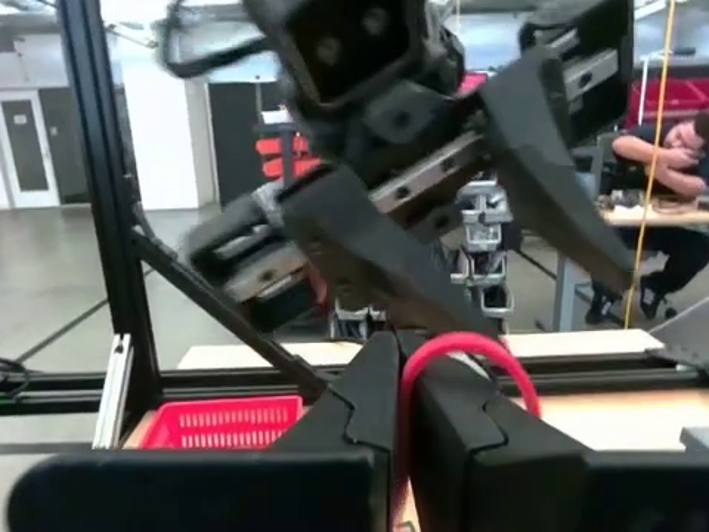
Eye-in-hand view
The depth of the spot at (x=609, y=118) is 0.199 meters.
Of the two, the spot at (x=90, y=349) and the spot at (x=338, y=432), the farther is the spot at (x=90, y=349).
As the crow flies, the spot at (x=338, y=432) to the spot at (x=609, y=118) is 0.194 meters.
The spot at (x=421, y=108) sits 0.174 meters from the camera.
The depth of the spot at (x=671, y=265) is 2.653 meters.
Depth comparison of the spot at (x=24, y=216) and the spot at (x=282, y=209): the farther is the spot at (x=24, y=216).
